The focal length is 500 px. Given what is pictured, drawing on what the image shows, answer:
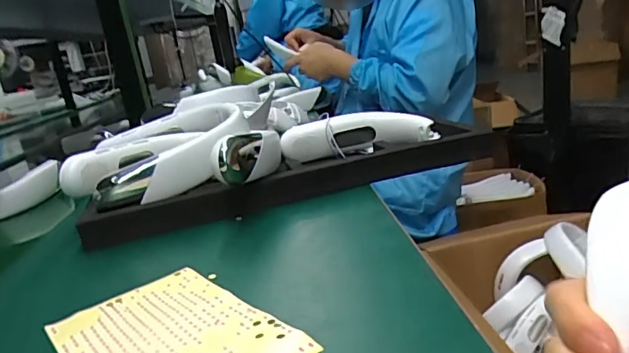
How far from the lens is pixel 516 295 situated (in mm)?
964

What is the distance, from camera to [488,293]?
108.9cm

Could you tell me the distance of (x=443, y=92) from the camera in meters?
1.137

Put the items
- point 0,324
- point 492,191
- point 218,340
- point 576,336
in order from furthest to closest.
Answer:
point 492,191 → point 0,324 → point 218,340 → point 576,336

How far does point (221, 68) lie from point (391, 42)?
0.831m

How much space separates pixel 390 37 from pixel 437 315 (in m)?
0.908

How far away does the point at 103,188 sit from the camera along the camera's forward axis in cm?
56.3

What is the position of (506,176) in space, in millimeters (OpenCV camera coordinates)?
(754, -1, 1982)

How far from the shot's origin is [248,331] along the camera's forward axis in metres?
0.321

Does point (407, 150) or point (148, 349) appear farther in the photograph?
point (407, 150)

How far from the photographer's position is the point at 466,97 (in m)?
1.248

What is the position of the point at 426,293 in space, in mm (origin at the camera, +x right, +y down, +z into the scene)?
(74, 77, 331)

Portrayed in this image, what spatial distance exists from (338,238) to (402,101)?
73.3 centimetres

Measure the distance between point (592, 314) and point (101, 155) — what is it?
564mm

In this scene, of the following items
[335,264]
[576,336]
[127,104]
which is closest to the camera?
[576,336]

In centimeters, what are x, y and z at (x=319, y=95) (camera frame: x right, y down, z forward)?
(1.2, -20.0, 124.7)

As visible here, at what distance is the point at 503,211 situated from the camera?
1724 millimetres

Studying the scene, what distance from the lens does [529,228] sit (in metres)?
1.133

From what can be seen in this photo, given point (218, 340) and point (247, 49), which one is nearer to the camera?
point (218, 340)

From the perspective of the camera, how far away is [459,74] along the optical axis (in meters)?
1.151

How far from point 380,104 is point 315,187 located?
608 mm

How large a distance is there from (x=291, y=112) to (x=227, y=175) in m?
0.386
